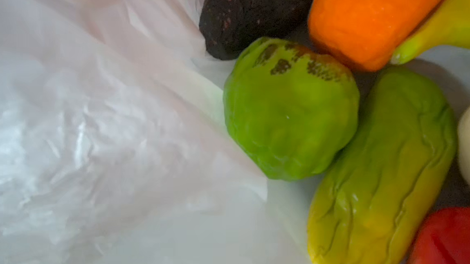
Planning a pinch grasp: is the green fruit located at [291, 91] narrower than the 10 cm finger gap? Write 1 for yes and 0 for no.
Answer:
1
